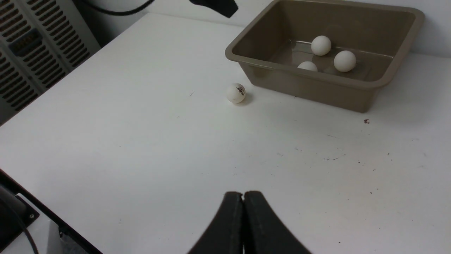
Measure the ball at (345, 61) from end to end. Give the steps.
Real size: about 4.0 cm
Endpoints: (337, 54), (352, 68)
Size in pixels = sqrt((352 - 337)^2 + (68 - 54)^2) = 21 px
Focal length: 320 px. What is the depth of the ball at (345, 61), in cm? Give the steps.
Distance = focal length * real size / size in pixels = 320 * 4.0 / 21 = 61.0 cm
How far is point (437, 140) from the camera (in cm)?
48.8
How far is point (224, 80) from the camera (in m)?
0.708
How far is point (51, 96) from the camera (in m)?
0.822
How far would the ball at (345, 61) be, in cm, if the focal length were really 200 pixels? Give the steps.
Distance = focal length * real size / size in pixels = 200 * 4.0 / 21 = 38.1 cm
